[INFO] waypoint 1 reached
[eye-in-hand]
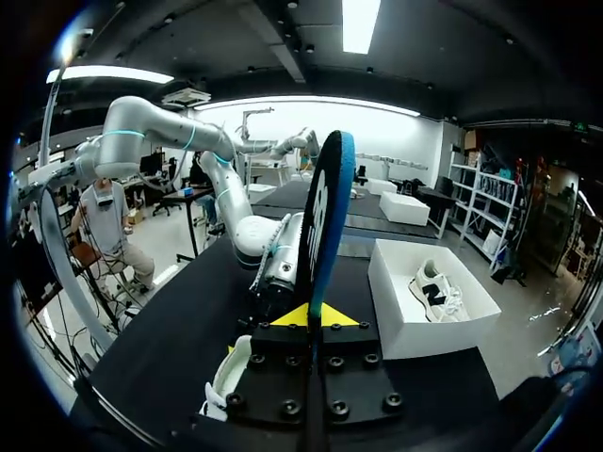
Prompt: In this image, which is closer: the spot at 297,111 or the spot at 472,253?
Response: The spot at 472,253.

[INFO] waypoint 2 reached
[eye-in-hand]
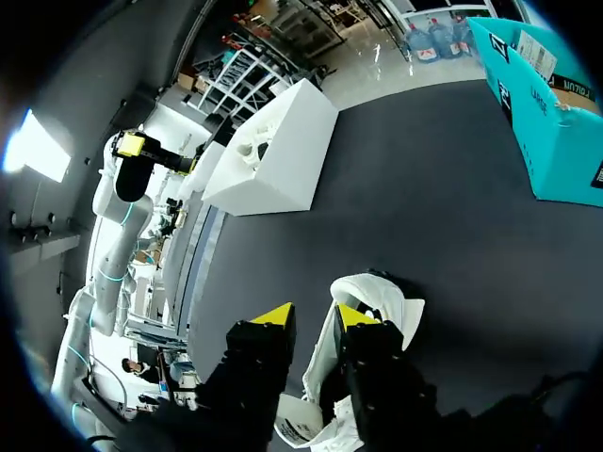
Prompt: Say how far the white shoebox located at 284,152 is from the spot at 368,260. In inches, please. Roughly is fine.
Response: Roughly 9 in.

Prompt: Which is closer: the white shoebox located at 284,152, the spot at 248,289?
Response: The white shoebox located at 284,152.

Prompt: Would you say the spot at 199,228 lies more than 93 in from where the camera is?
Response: No.

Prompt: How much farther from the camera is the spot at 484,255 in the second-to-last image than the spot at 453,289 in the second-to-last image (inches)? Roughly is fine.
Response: Roughly 83 in.

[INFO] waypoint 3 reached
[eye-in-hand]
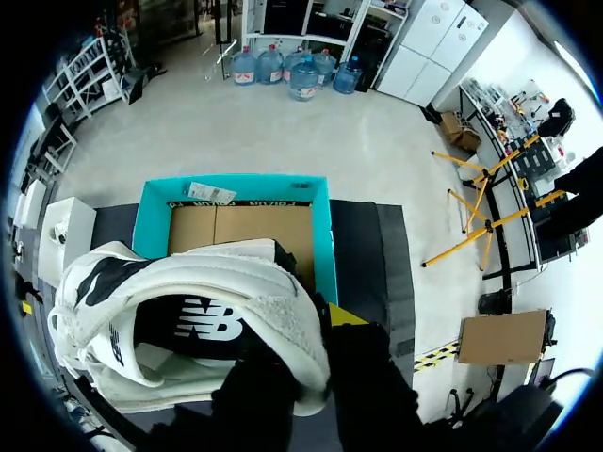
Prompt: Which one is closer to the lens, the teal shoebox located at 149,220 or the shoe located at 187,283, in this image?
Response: The shoe.

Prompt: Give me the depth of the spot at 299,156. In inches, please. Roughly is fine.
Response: Roughly 59 in.

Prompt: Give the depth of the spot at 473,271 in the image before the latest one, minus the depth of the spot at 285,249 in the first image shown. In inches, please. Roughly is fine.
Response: -10 in.

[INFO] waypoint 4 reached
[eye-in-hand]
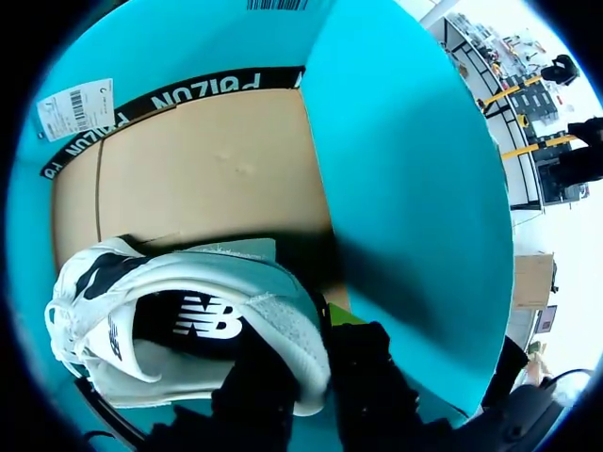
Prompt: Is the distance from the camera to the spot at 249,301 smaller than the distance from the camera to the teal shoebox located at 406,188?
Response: Yes.

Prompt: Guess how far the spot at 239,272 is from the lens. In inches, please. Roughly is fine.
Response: Roughly 3 in.

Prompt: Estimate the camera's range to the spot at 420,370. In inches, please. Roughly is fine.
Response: Roughly 4 in.

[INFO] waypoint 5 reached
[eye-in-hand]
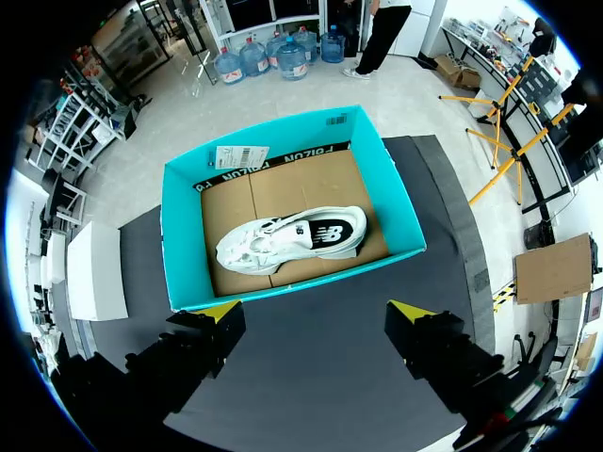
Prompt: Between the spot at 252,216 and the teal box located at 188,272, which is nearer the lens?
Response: The teal box located at 188,272.

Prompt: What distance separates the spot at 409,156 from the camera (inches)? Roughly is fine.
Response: Roughly 18 in.

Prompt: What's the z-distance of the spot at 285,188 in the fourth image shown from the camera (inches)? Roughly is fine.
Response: Roughly 7 in.

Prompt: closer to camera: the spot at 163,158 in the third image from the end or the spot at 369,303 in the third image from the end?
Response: The spot at 369,303 in the third image from the end.

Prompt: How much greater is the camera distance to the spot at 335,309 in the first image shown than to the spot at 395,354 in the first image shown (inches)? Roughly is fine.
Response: Roughly 7 in.

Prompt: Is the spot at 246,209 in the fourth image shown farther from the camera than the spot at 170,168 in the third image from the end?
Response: No.

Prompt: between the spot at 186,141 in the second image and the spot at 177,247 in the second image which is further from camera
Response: The spot at 186,141 in the second image.

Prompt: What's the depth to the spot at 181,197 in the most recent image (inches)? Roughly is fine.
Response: Roughly 14 in.

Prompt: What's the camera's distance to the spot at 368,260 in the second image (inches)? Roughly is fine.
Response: Roughly 11 in.

